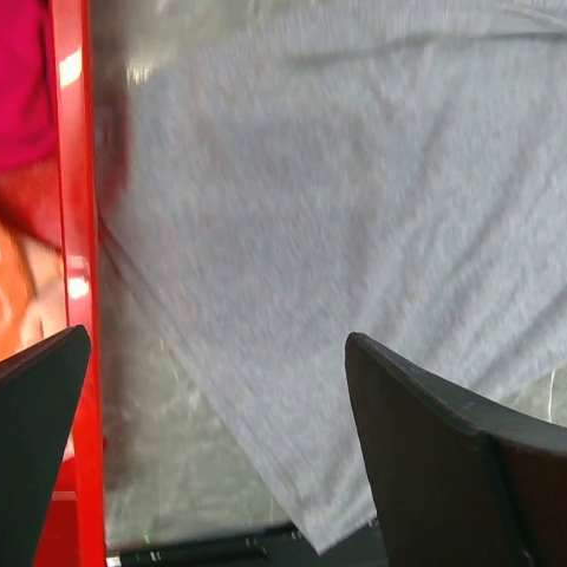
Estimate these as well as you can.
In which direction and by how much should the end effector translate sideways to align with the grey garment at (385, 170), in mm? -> right by 98 millimeters
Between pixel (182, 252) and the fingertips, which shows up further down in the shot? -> the fingertips
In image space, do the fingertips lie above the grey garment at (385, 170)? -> no
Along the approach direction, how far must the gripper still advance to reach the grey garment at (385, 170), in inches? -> 6.1 inches
